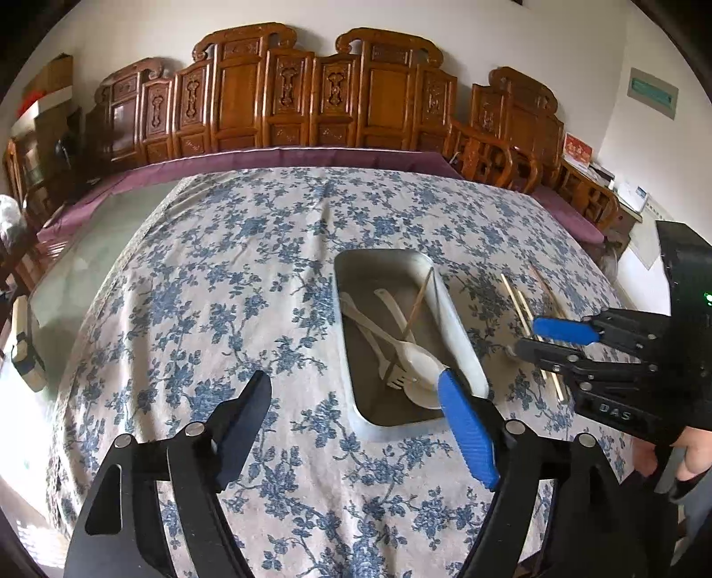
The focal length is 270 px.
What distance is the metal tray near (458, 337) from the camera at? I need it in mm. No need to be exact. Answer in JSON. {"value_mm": 260}
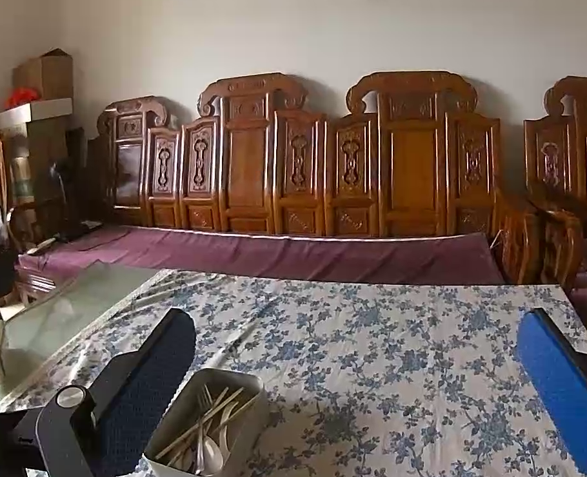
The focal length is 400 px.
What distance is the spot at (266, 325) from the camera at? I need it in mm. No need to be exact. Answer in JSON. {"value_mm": 814}
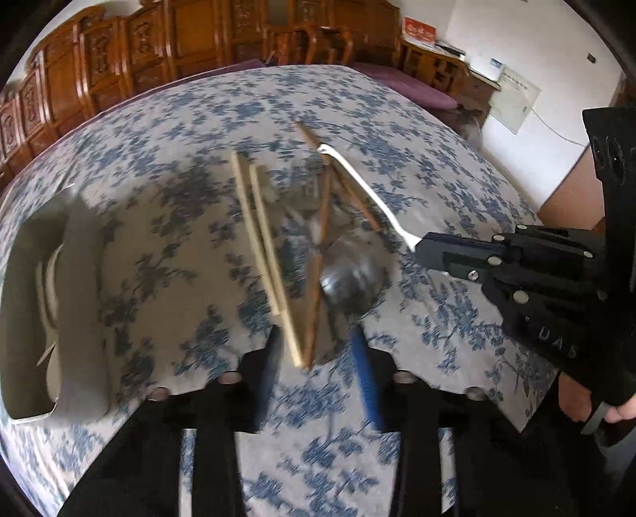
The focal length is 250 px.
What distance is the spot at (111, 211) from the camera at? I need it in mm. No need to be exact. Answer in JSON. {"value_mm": 185}
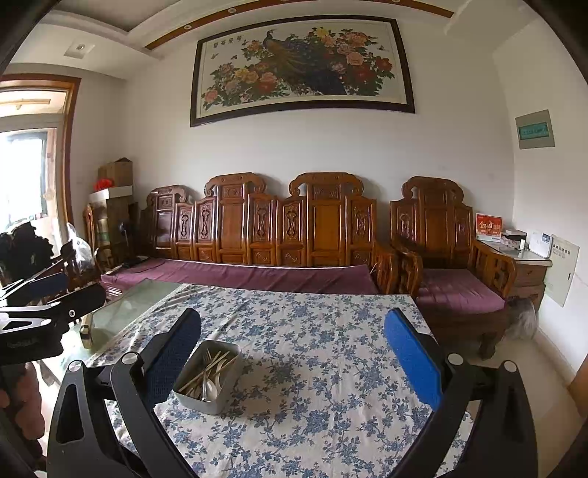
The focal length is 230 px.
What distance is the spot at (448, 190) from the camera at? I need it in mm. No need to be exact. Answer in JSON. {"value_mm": 1316}
